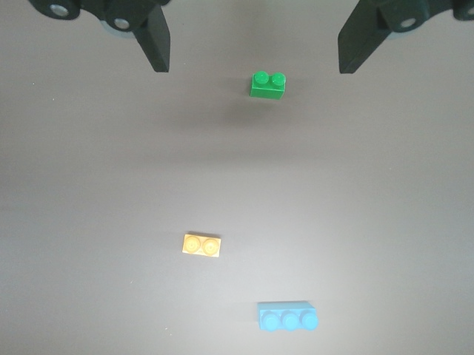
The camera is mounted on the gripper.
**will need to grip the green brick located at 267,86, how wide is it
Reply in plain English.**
About 6.3 cm, judging by the image.

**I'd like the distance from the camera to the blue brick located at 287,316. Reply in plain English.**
About 46.2 cm from the camera.

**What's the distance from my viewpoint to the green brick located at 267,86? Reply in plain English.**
Roughly 54.6 cm.

